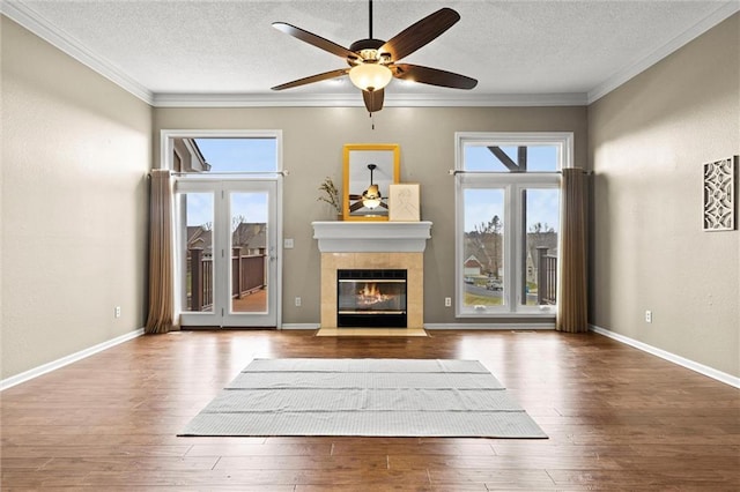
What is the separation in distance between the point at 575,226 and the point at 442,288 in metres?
1.79

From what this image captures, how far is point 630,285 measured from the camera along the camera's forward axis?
5.16m

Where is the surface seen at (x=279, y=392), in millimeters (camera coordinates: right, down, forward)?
(-631, 1016, 3346)

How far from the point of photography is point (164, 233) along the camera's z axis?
19.4 ft

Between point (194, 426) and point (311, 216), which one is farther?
point (311, 216)

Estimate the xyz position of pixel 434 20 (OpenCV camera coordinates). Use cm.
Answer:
(38, -132, 282)

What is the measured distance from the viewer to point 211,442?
253 centimetres

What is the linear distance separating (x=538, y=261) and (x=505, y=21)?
3.17 meters

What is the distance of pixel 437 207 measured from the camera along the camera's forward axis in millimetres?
6137

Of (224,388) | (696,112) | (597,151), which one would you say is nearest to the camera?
(224,388)

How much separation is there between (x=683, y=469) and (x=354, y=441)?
157cm

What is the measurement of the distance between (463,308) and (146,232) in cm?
408

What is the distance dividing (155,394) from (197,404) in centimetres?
45

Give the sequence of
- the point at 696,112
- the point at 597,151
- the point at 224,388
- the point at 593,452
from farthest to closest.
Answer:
the point at 597,151 → the point at 696,112 → the point at 224,388 → the point at 593,452

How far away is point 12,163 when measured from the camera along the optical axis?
145 inches

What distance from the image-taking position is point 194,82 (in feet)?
18.3

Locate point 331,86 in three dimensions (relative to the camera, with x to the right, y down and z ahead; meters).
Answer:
(-0.46, -1.90, 5.72)

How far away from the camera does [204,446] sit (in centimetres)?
249

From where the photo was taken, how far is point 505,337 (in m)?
5.48

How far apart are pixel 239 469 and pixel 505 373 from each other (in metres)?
2.38

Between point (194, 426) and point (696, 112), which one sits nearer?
point (194, 426)

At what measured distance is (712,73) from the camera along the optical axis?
396 centimetres

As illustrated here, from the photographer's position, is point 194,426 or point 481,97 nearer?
point 194,426
